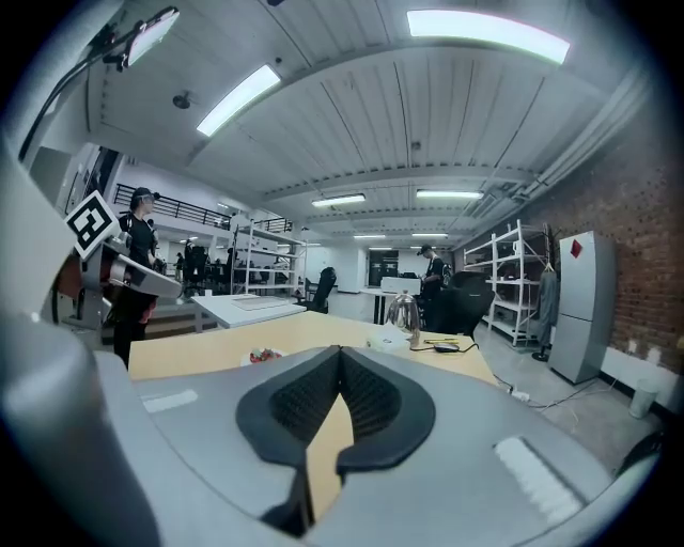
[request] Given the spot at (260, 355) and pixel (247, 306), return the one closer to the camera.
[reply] The spot at (260, 355)
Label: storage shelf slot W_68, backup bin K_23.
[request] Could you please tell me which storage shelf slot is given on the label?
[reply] The storage shelf slot is W_68.
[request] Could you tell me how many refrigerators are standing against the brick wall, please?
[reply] One
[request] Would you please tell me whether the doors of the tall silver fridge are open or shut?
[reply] The fridge doors are shut.
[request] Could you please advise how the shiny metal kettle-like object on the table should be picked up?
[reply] Gently, by its handle
